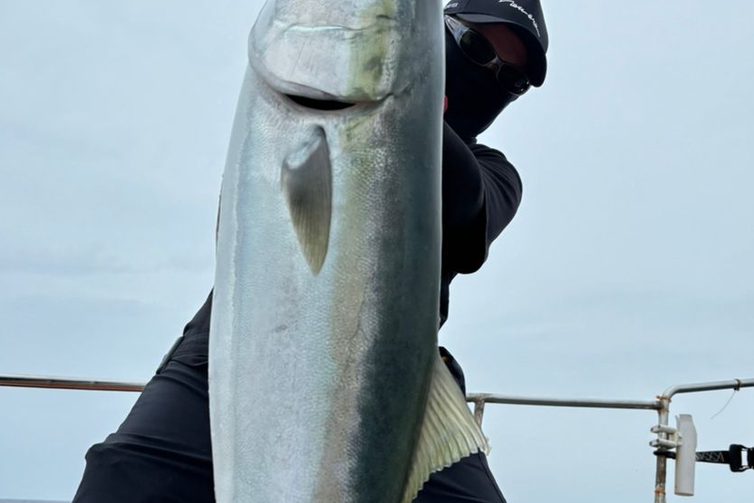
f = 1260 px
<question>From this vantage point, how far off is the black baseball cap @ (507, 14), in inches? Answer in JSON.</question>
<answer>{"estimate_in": 77}</answer>
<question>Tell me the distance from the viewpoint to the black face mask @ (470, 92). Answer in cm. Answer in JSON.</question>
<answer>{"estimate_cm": 203}</answer>
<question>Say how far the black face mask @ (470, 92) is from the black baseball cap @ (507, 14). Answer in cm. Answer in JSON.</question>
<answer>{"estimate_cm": 14}</answer>
